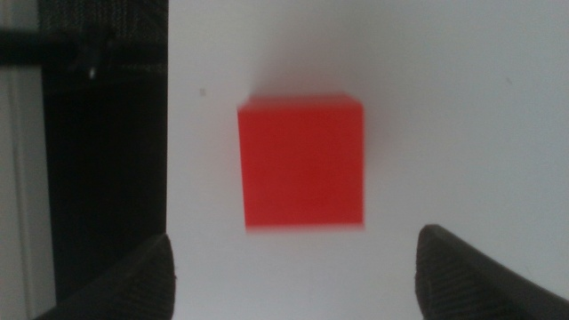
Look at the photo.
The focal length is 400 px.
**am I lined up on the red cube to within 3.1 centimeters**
Yes

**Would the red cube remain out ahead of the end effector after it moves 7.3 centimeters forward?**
No

